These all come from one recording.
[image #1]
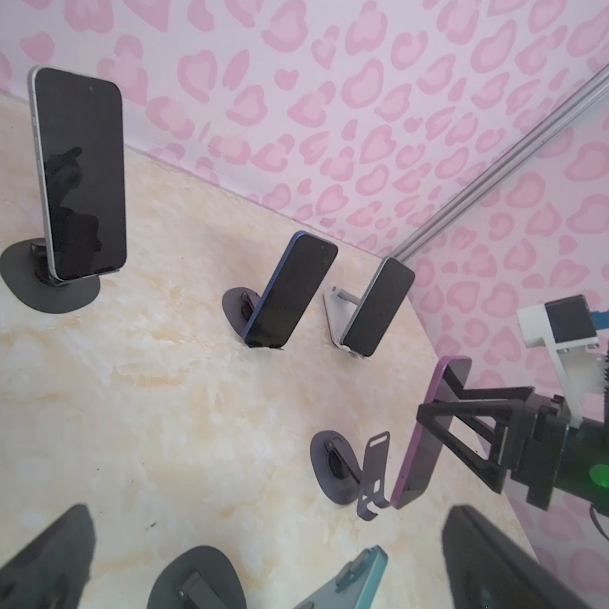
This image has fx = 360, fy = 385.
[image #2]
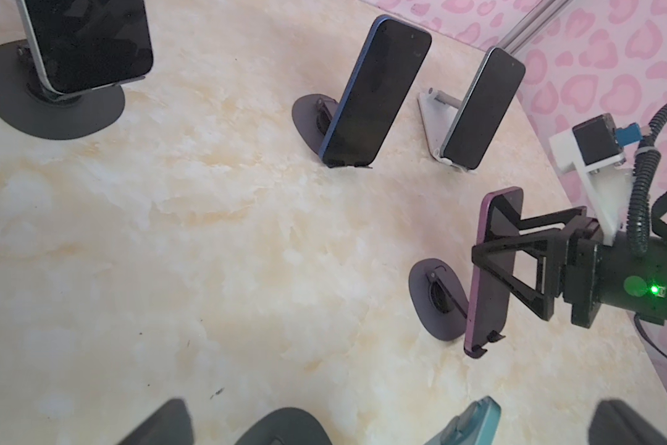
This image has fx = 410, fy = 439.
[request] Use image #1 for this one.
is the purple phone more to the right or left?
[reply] right
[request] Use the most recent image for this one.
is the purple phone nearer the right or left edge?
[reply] right
